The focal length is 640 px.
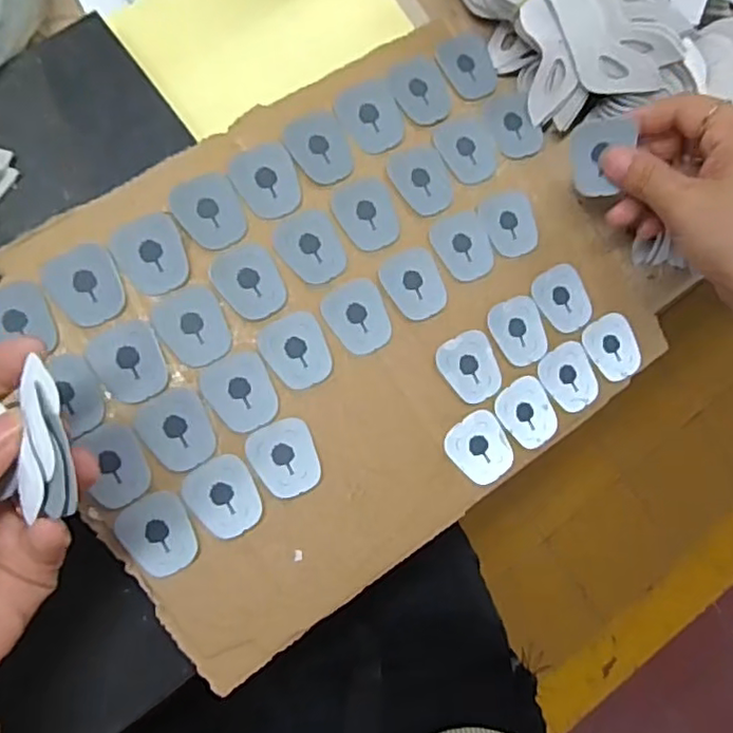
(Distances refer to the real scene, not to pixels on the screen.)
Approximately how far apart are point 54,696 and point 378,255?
0.935ft

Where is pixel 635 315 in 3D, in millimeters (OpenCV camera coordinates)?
(168, -30, 401)

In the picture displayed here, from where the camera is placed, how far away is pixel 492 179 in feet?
1.274

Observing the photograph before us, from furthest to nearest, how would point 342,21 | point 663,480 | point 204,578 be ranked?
point 663,480, point 342,21, point 204,578

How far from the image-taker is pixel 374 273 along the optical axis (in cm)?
35.8

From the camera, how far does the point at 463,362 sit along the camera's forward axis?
0.361 meters

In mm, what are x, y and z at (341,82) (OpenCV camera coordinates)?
(-14, -158, 377)

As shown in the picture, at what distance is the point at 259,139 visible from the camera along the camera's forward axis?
0.357 meters

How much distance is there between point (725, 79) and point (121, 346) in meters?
0.358

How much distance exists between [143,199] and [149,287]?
48mm

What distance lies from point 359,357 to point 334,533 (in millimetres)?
95

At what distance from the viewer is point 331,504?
0.330 meters

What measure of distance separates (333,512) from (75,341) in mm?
154

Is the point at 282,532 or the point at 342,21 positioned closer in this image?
the point at 282,532

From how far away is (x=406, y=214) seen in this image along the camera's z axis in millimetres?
369

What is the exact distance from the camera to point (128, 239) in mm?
330

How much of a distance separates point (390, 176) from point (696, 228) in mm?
161

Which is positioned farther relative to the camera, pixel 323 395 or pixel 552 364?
pixel 552 364

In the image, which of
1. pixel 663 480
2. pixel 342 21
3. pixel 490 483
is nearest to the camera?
pixel 490 483

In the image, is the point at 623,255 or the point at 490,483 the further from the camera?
the point at 623,255

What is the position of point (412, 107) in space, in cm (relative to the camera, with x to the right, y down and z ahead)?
(2.7, -14.6, 38.1)

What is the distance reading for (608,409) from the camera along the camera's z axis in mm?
1186

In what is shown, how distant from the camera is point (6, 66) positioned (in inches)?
13.38
